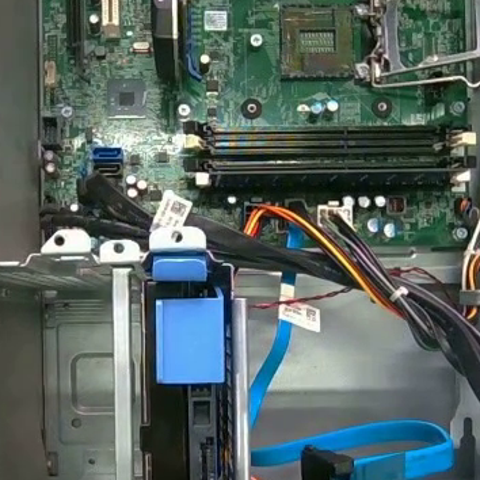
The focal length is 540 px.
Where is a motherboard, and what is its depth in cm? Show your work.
Location: (223, 95)
Opposite edges: (41, 115), (467, 115)
Size in pixels = 467 − 41 = 426 px
True size ≈ 24.4 cm
Depth = focal length × true size ÷ size in pixels = 540 × 24.4 ÷ 426 = 30.9 cm
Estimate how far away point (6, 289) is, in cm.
24.3
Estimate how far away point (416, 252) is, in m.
0.31
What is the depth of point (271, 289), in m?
0.28
